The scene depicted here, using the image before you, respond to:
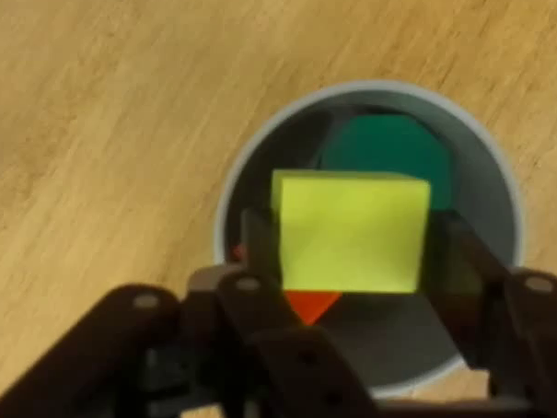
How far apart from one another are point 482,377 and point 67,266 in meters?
0.156

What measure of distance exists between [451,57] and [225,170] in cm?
9.0

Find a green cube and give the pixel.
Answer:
(387, 147)

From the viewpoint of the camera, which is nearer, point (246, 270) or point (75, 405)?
point (75, 405)

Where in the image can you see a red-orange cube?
(310, 303)

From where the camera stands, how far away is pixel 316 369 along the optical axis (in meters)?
0.096

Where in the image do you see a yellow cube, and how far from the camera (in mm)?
(353, 234), 164 mm

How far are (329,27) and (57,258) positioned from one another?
4.92 inches

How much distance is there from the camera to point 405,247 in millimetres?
166

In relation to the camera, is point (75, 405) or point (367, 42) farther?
point (367, 42)

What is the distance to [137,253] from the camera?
23.5cm

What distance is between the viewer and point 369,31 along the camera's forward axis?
23.9 cm

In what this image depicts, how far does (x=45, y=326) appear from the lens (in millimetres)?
233

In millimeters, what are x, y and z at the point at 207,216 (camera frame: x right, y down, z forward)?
(-25, 3, 237)

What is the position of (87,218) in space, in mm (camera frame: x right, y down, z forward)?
(-67, 3, 232)

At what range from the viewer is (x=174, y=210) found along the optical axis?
23.6cm

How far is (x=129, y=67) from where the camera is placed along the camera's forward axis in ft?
0.749

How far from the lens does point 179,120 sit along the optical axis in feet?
0.763

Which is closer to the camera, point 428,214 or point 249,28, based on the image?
point 428,214
